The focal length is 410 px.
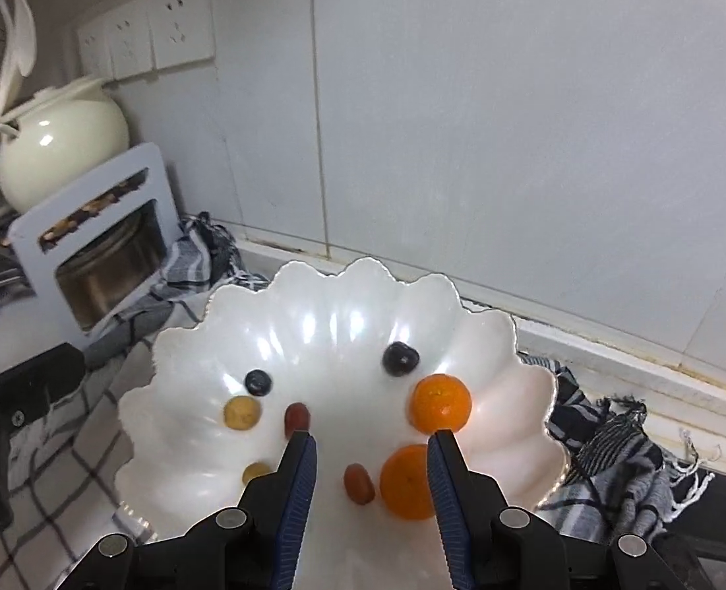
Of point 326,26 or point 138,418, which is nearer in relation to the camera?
point 138,418

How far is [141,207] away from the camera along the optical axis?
0.379 metres

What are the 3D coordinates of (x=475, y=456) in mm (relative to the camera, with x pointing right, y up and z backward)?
(77, -109, -254)

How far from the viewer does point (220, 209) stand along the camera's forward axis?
42.0 centimetres

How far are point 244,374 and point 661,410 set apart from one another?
0.362 meters

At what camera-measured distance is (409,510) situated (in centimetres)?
21.4

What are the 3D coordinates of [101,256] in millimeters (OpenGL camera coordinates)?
(-262, 44, -348)

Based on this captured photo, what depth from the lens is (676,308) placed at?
0.805ft

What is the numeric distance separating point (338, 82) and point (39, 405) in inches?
11.01

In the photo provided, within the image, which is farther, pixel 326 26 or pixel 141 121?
pixel 141 121

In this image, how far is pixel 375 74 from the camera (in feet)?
0.860

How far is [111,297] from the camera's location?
14.81 inches

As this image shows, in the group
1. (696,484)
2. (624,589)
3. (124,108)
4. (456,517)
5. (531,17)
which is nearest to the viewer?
(624,589)

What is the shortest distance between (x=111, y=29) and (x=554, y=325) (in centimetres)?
55.1

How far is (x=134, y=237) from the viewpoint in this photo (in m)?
0.385

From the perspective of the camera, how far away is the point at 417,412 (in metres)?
0.269

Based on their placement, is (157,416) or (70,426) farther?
(70,426)

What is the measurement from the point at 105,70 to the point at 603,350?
60.0cm

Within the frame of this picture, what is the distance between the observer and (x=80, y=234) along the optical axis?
307mm

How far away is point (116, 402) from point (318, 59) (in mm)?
326

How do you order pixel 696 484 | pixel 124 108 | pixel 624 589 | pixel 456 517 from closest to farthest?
pixel 624 589
pixel 456 517
pixel 696 484
pixel 124 108

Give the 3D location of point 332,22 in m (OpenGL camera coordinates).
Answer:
(-0.023, 0.200, -0.248)

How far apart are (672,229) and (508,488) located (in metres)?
0.207
